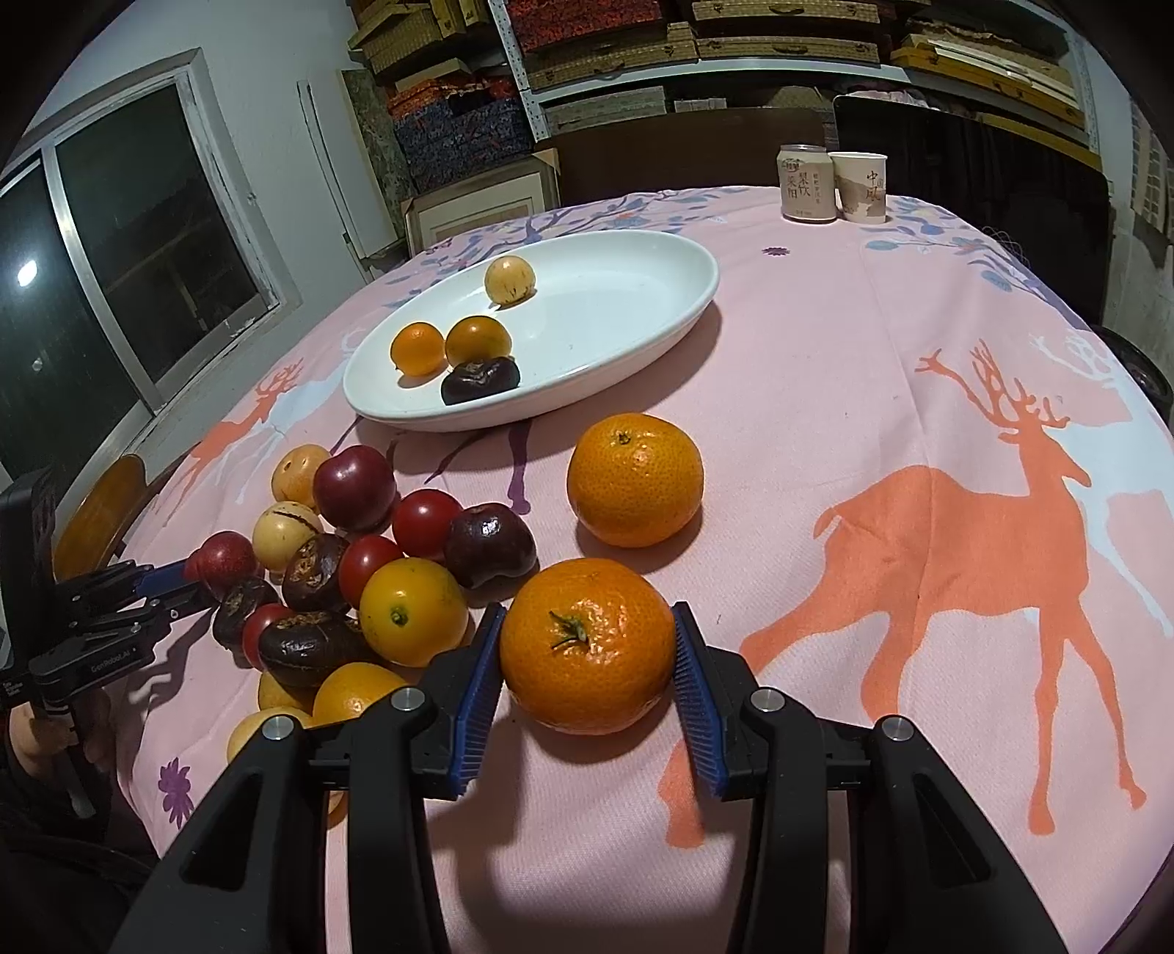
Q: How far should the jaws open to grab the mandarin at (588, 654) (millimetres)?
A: Around 40 millimetres
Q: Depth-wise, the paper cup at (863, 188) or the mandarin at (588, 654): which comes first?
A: The mandarin
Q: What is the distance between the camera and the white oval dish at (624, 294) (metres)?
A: Around 0.301 metres
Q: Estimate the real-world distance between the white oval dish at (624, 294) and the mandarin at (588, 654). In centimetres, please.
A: Around 27.8 centimetres
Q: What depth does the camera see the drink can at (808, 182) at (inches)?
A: Around 13.9 inches
